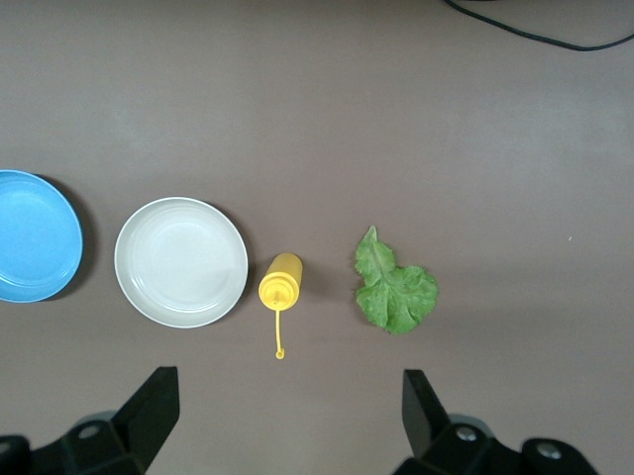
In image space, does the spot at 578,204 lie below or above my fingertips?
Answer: The spot at 578,204 appears above the fingertips in the frame.
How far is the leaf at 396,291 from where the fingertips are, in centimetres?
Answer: 43.8 centimetres away.
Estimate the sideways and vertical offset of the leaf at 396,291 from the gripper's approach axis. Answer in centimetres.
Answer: Move the gripper 13.2 centimetres to the right and 6.8 centimetres down.
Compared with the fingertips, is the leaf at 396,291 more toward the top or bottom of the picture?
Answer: The leaf at 396,291 is closer to the top edge than the fingertips.
